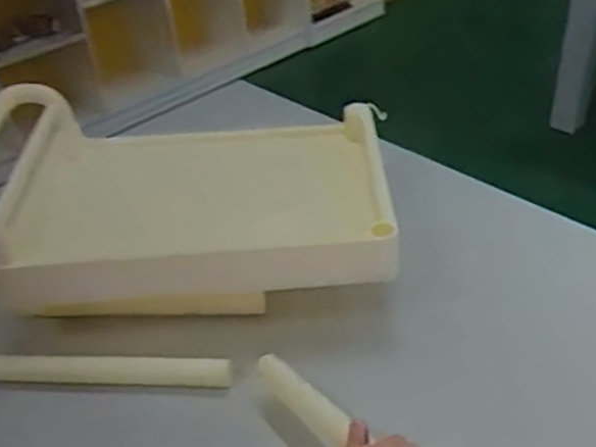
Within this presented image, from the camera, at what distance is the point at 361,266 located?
84.7 centimetres

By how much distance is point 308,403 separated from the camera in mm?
816

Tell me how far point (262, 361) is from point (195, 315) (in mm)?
168

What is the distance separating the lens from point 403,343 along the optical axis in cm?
126.0

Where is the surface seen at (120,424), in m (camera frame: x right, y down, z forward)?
(-0.210, 0.238, 0.858)

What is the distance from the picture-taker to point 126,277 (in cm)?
84.7

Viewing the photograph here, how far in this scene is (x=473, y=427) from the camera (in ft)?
4.165

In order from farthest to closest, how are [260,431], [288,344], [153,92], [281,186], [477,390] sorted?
1. [153,92]
2. [477,390]
3. [281,186]
4. [288,344]
5. [260,431]

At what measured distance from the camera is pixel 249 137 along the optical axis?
1.101 m

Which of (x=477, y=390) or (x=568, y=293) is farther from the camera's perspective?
(x=477, y=390)

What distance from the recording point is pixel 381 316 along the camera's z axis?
3.038 feet

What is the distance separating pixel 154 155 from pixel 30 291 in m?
0.307

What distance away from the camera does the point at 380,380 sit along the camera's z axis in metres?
1.298

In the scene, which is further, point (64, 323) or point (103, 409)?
point (64, 323)

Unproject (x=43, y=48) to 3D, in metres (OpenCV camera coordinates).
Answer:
(-0.936, -0.644, 2.673)

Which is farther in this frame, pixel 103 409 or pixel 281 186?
pixel 281 186

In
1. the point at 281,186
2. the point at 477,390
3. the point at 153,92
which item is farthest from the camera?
the point at 153,92

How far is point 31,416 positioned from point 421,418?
27.27 inches

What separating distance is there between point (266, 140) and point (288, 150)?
0.123 feet

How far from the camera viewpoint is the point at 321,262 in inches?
33.14

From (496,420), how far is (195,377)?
2.096 ft

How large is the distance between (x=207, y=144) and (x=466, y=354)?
1.921 feet

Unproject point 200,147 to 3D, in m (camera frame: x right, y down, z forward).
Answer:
(-0.147, -0.115, 1.091)
